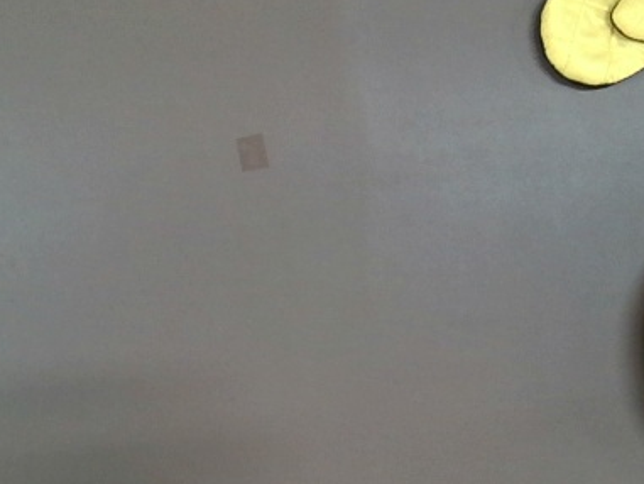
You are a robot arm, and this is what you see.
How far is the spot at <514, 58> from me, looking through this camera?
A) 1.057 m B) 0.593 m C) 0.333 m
B
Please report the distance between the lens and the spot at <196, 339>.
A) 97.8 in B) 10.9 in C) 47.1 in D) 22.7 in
D
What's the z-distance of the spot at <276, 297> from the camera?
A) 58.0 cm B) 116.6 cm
A
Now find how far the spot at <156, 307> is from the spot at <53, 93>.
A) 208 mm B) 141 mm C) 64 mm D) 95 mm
A
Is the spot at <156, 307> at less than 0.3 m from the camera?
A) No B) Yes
A
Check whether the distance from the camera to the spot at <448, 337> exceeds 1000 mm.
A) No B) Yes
A
